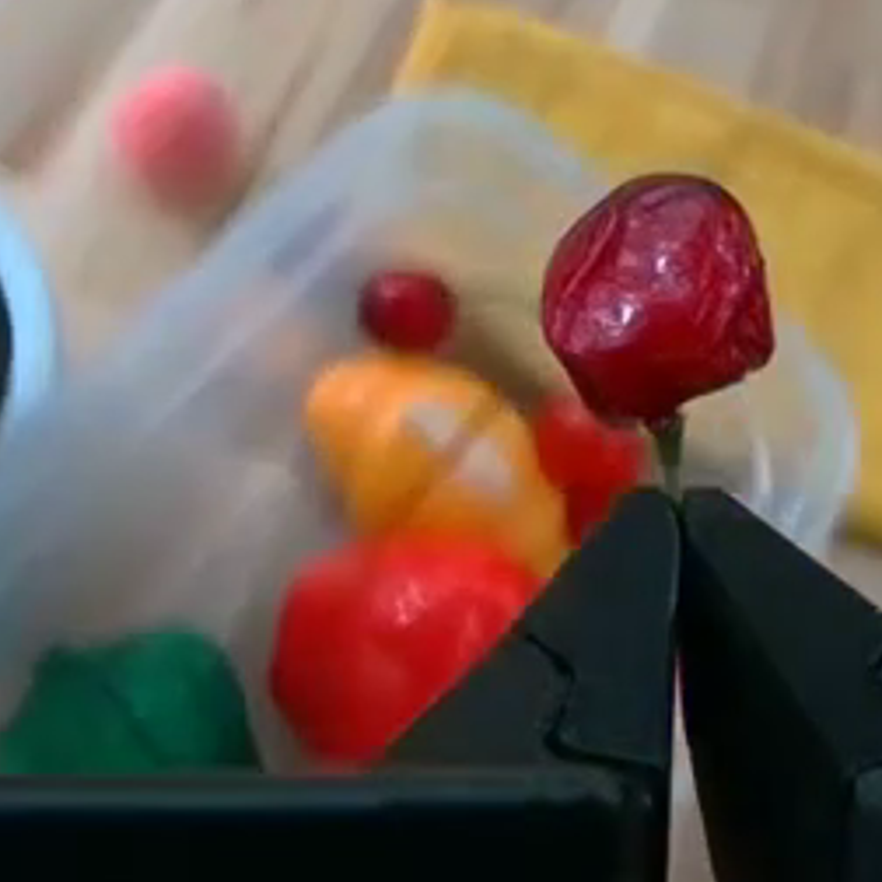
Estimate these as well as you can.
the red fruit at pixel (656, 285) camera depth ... 10 centimeters
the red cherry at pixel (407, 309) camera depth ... 27 centimeters
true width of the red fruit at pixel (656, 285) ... 2 centimeters
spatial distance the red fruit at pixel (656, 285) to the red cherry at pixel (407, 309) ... 18 centimeters
